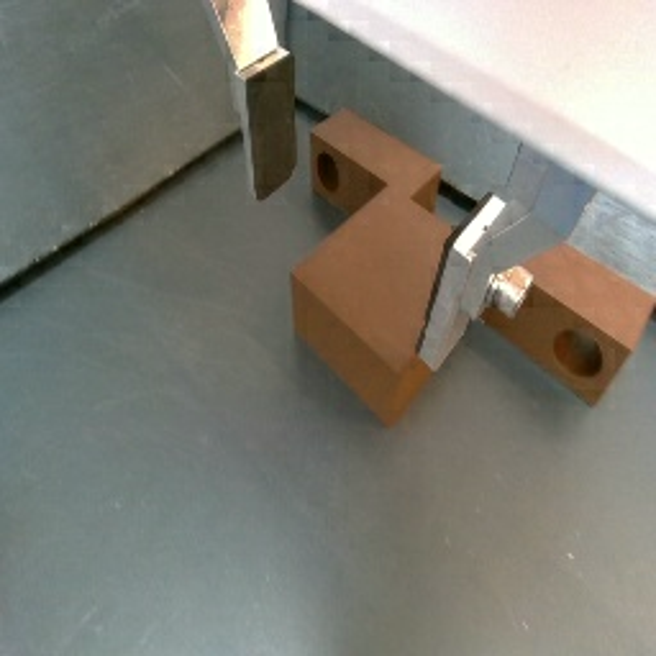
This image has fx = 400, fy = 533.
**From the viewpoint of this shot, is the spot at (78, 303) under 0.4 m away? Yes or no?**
Yes.

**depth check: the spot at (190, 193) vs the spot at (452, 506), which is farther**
spot at (190, 193)

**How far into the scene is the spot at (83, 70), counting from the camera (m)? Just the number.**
0.229

